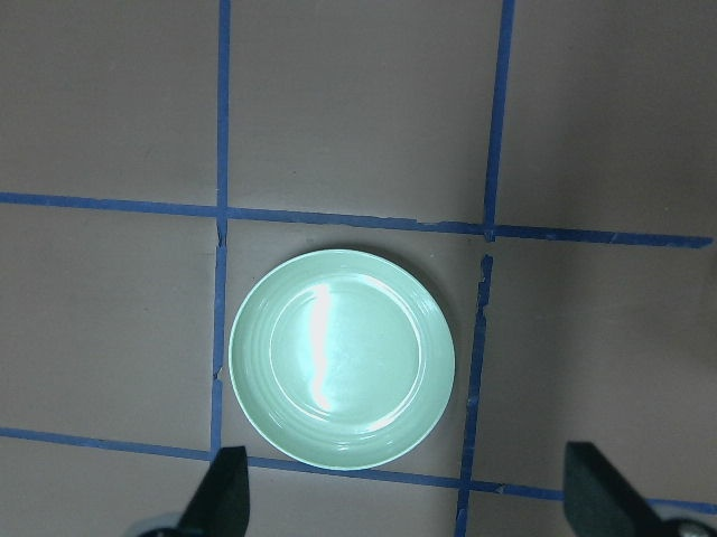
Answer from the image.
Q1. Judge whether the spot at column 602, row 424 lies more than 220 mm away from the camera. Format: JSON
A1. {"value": true}

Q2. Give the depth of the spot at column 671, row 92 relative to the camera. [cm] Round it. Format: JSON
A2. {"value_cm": 43}

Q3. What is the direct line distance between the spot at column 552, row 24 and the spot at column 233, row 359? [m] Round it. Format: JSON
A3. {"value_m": 0.40}

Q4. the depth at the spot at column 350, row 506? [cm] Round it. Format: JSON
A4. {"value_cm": 51}

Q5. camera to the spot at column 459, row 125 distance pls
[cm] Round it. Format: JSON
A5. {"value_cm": 45}

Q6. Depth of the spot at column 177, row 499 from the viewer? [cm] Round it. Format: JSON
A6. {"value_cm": 53}

